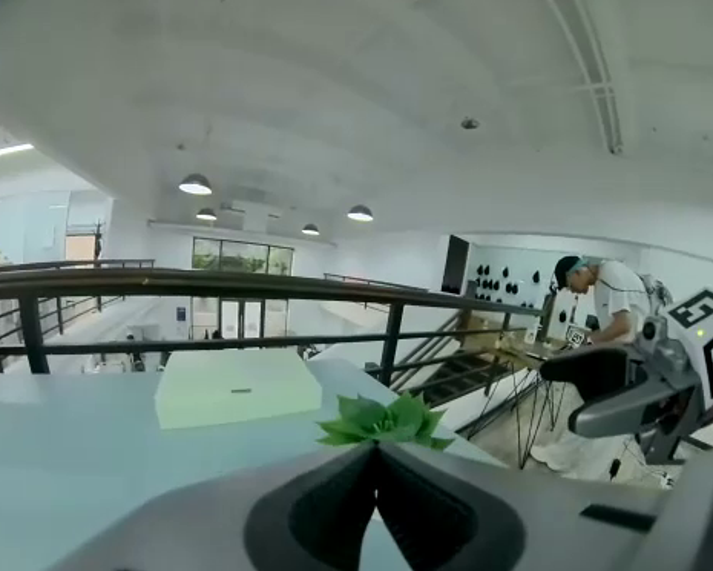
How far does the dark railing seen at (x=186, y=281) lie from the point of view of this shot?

About 0.61 m.

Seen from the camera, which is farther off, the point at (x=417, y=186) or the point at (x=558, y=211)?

The point at (x=417, y=186) is further away.

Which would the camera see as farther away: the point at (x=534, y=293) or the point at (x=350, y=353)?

The point at (x=534, y=293), I'd say.

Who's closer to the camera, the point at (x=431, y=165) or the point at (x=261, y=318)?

The point at (x=431, y=165) is in front.

